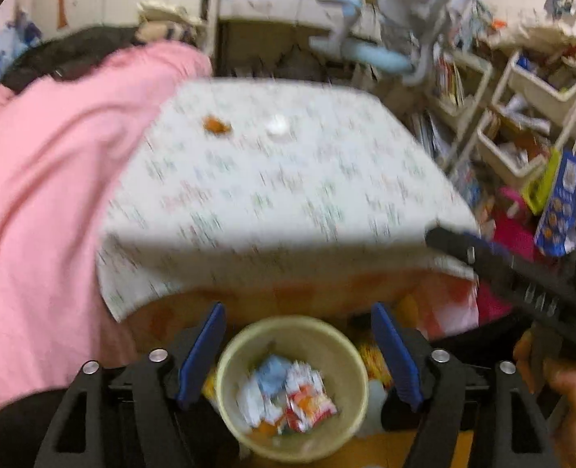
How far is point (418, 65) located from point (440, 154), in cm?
41.8 cm
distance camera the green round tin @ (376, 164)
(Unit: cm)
I don't see a green round tin.
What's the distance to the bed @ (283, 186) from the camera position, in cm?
28.7 cm
